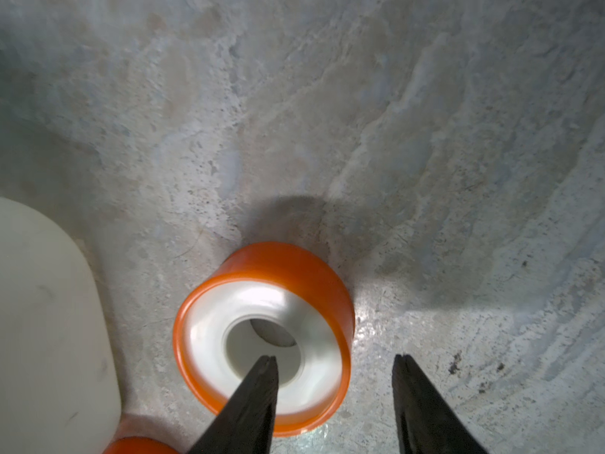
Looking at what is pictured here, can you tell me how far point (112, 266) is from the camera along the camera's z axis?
0.442ft

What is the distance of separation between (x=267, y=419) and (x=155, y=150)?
10.5 cm

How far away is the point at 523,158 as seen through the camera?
8.5cm

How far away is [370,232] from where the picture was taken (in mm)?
103

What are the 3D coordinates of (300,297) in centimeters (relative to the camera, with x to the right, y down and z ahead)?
(0.0, 2.3, 9.1)

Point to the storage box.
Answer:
(21,314)

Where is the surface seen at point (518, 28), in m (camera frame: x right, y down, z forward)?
(0.071, -0.061, 0.075)

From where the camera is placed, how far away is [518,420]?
4.48 inches

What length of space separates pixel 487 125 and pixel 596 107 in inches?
1.42

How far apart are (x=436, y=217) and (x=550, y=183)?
4.2 cm

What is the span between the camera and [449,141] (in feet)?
0.289

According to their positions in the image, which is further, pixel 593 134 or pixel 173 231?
pixel 173 231

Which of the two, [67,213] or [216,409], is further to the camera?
[67,213]

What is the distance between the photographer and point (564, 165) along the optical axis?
0.083m

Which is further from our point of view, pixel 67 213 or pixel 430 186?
pixel 67 213

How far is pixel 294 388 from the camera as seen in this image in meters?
0.105

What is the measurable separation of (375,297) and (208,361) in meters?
0.073

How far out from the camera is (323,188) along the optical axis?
10.2 centimetres

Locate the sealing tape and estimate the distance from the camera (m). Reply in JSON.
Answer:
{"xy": [272, 271], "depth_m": 0.092}
